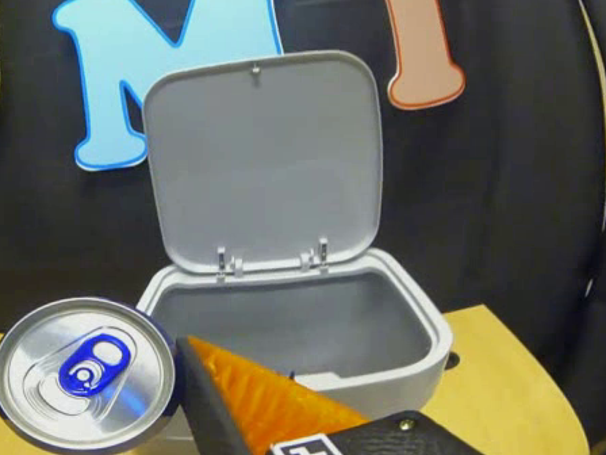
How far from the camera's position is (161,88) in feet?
0.976

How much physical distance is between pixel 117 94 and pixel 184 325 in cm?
36.5

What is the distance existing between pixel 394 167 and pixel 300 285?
0.332 metres

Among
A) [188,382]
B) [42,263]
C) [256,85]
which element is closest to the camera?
[188,382]

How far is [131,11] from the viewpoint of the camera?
0.487 metres

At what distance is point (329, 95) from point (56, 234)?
48.8 cm

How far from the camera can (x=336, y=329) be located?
1.401ft

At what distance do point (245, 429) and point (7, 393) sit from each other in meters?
0.071

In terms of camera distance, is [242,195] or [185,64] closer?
[242,195]

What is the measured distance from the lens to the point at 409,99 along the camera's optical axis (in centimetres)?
62.1

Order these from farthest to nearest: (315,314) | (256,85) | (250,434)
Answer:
(315,314) > (256,85) > (250,434)

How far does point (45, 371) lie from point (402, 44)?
63.8 cm

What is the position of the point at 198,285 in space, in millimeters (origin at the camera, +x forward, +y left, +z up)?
(374, 90, -58)

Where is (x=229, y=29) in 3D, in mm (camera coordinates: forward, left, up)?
(516, 79, 294)

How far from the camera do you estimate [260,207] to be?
36.6 cm

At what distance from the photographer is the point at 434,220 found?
2.318ft

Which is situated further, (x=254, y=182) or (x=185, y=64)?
(x=185, y=64)

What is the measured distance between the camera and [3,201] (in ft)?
1.786

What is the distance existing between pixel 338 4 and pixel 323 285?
428mm

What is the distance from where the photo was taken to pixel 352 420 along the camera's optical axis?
0.105 m

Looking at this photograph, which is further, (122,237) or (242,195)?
(122,237)

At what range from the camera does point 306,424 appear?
102mm

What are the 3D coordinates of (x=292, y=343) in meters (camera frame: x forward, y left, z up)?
(0.430, 0.001, -0.130)
